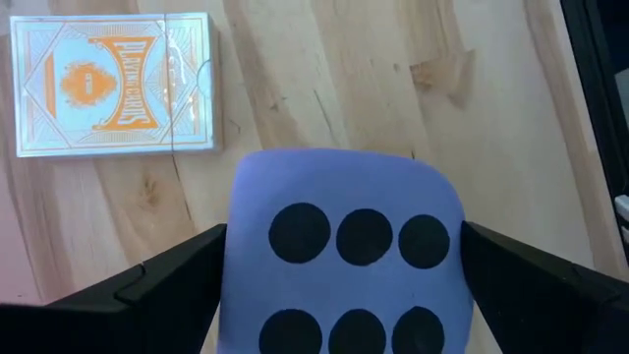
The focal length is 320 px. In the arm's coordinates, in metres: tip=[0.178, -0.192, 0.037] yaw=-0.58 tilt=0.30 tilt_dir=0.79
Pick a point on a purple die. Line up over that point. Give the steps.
Purple die: at (344, 261)
Going straight down, the gripper lands at: (346, 235)
Error right in the picture ≈ -0.002 m
Error up in the picture ≈ -0.006 m
Picture right, in the arm's axes = (cos(yaw), sin(yaw)) = (cos(-0.58), sin(-0.58)) = (0.836, -0.548)
Picture up, in the arm's axes = (-sin(yaw), cos(yaw)) = (0.548, 0.836)
Move = error right × picture right + error up × picture up = -0.002 × (0.836, -0.548) + (-0.006) × (0.548, 0.836) = (-0.005, -0.004) m
Target = tip + move = (0.178, -0.192) + (-0.005, -0.004) = (0.173, -0.196) m
Distance to move = √((-0.005)² + (-0.004)²) = 0.006 m
Lined up before moving (within 0.02 m)? 0.006 < 0.02, so yes
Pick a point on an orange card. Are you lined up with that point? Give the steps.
Orange card: at (115, 84)
Going straight down, the gripper lands at: (346, 235)
Error right in the picture ≈ -0.098 m
Error up in the picture ≈ 0.062 m
Picture right, in the arm's axes = (cos(yaw), sin(yaw)) = (cos(-0.58), sin(-0.58)) = (0.836, -0.548)
Picture up, in the arm's axes = (-sin(yaw), cos(yaw)) = (0.548, 0.836)
Move = error right × picture right + error up × picture up = -0.098 × (0.836, -0.548) + 0.062 × (0.548, 0.836) = (-0.048, 0.106) m
Target = tip + move = (0.178, -0.192) + (-0.048, 0.106) = (0.130, -0.086) m
Distance to move = √((-0.048)² + 0.106²) = 0.116 m
Lined up (within 0.02 m)? 0.116 ≥ 0.02, so no
